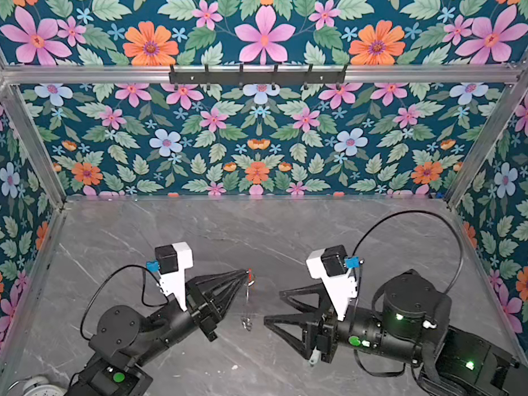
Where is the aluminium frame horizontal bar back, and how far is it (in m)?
(12, 76), 0.945 m
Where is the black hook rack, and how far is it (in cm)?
(277, 77), 94.0 cm
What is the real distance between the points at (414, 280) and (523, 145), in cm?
73.1
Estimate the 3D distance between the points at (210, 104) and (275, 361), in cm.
63.9
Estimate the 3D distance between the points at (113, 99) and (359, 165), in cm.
69.2
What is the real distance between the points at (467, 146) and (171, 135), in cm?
80.7
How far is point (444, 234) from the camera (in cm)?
115.6
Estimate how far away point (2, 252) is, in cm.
100.5
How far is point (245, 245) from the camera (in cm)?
112.6
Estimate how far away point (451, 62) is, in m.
0.945
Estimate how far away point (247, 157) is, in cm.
116.0
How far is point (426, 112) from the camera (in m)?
1.053
